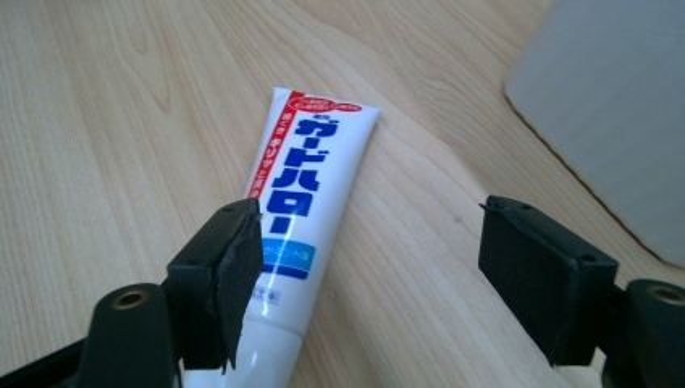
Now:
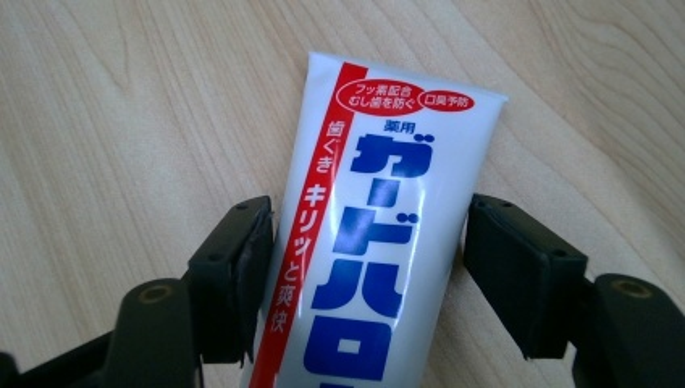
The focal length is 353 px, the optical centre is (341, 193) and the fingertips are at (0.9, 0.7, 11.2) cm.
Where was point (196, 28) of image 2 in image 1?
[210, 80]
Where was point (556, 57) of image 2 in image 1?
[412, 95]
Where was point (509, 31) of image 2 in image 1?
[386, 83]
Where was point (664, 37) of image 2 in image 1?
[469, 87]
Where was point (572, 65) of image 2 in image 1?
[421, 98]
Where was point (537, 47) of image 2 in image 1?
[401, 90]
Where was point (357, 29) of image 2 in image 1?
[302, 81]
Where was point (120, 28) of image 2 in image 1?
[166, 79]
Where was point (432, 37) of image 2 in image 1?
[344, 86]
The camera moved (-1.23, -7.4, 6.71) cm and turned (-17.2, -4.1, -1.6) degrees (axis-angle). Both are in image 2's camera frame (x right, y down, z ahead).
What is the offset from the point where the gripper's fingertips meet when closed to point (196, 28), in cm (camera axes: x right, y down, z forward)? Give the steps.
Same point in image 1: (210, 80)
Lens distortion: small
Corrected for the turn = (210, 80) rotated by (17.2, 4.1, 1.6) degrees = (225, -53)
Disparity in y = -53 - 28 = -81 px
Pixels from centre = -53 - 193 = -246 px
Depth = (focal length × move down - pixels from centre × move ahead) / disparity = (353 × (-7.4) - (-246) × 6.71) / (-81) = (-2612.2 - (-1650.66)) / (-81) = -961.54 / (-81) = 11.9 cm
Right of the camera = (x - centre x) × depth / focal length = (196 - 341) × 11.9 / 353 = -4.9 cm
Down from the camera = (y - centre y) × depth / focal length = (28 - 193) × 11.9 / 353 = -5.6 cm
From the fingertips = (right, down, depth) - fingertips = (-4.9, -5.6, 11.9) - (0.9, 0.7, 11.2) = (-5.8, -6.3, 0.7) cm
Is that point where the fingertips would close? no
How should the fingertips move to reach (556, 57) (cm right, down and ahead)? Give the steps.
Same point in image 1: (412, 95)
Lens distortion: small
Corrected for the turn = (412, 95) rotated by (17.2, 4.1, 1.6) degrees = (456, -34)
Disparity in x = 456 - 556 = -100 px
Pixels from centre = 456 - 341 = 115 px
Depth = (focal length × move right - pixels from centre × move ahead) / disparity = (353 × (-1.23) - 115 × 6.71) / (-100) = (-434.19 - 771.65) / (-100) = -1205.84 / (-100) = 12.1 cm
Right of the camera = (x - centre x) × depth / focal length = (556 - 341) × 12.1 / 353 = 7.4 cm
Down from the camera = (y - centre y) × depth / focal length = (57 - 193) × 12.1 / 353 = -4.7 cm
From the fingertips = (right, down, depth) - fingertips = (7.4, -4.7, 12.1) - (0.9, 0.7, 11.2) = (6.5, -5.4, 0.9) cm
Is that point where the fingertips would close? no
